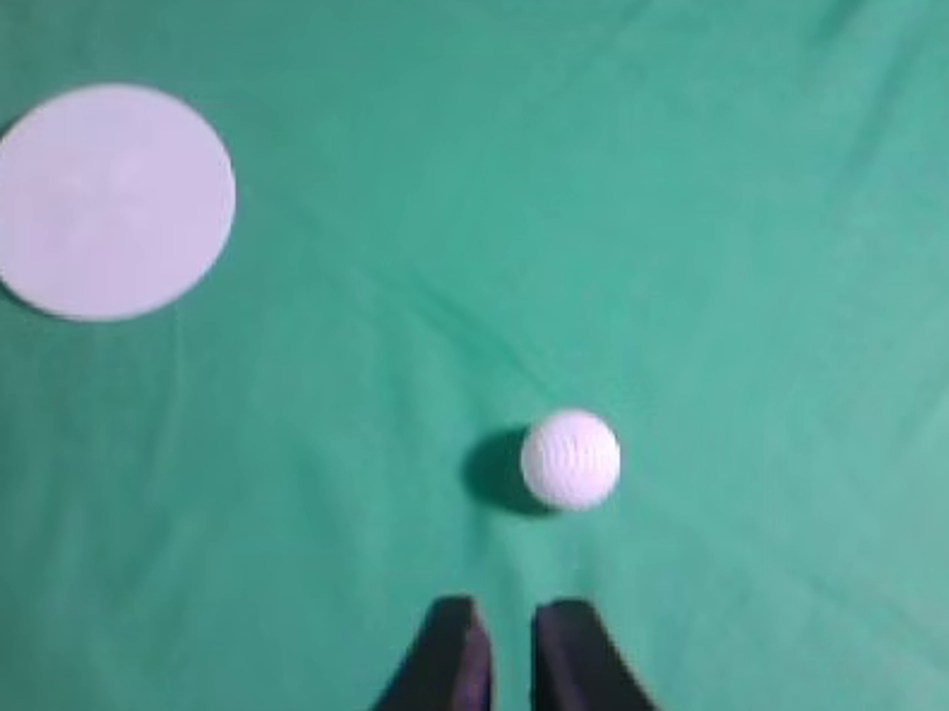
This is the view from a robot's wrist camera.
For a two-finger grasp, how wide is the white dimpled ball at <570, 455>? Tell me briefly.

I'd estimate 3.9 centimeters.

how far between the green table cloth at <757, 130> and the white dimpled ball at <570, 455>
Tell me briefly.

That's roughly 20.1 centimeters.

